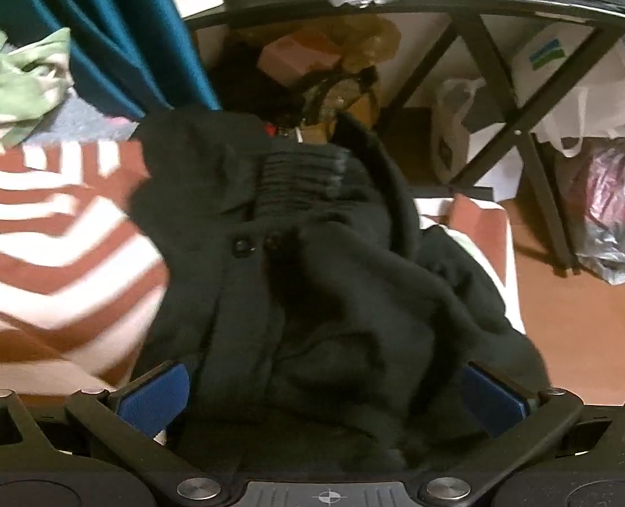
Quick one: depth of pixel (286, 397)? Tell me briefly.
About 21.7 centimeters from the camera.

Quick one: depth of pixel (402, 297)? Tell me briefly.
About 20.3 centimeters from the camera.

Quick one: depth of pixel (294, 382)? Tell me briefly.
About 22.0 centimeters from the camera.

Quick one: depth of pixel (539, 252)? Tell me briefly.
About 96.1 centimeters from the camera.

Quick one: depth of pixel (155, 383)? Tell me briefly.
About 10.7 centimeters from the camera.

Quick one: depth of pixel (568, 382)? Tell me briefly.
About 78.8 centimeters from the camera.

